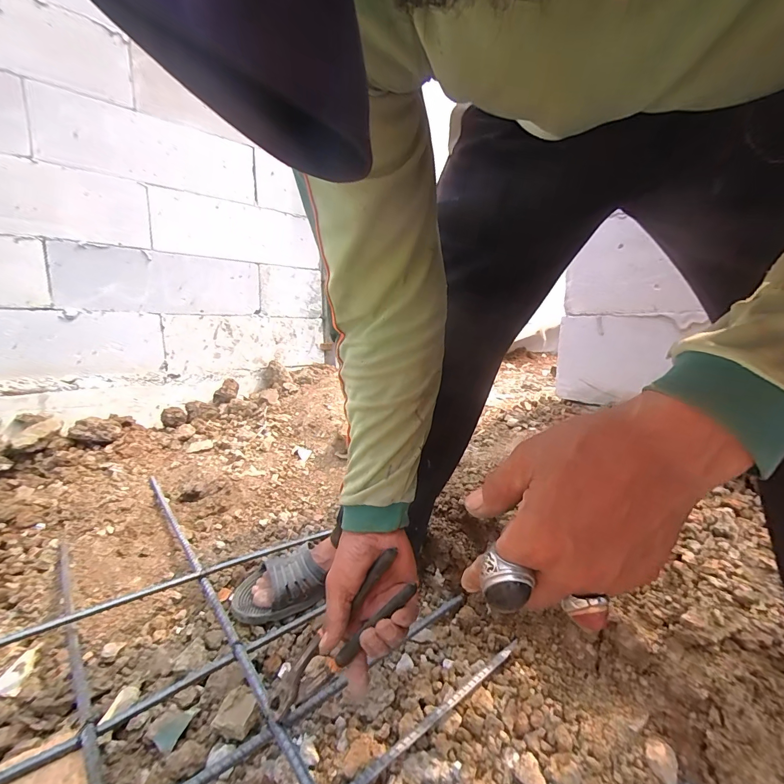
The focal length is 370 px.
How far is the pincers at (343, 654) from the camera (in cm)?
38.2
